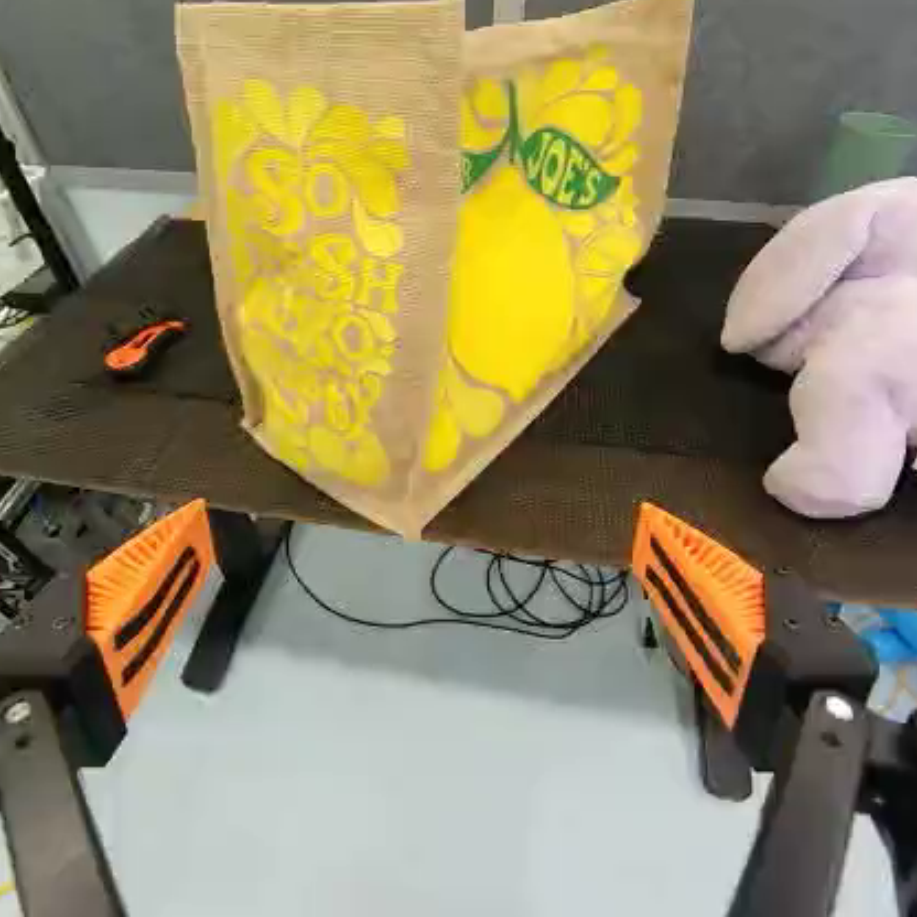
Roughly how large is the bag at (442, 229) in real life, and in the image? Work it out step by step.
True size ≈ 31.9 cm
Edges: (433, 3), (454, 494)
Apparent size = √((454 − 433)² + (494 − 3)²) = 491 px
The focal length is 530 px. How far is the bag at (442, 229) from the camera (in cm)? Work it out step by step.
Depth = focal length × true size ÷ apparent size = 530 × 31.9 ÷ 491 = 34.4 cm
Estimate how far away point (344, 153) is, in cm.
29.9
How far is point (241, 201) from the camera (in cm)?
34.1
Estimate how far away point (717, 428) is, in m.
0.484
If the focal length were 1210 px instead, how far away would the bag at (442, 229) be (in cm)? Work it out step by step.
Depth = focal length × true size ÷ apparent size = 1210 × 31.9 ÷ 491 = 78.6 cm
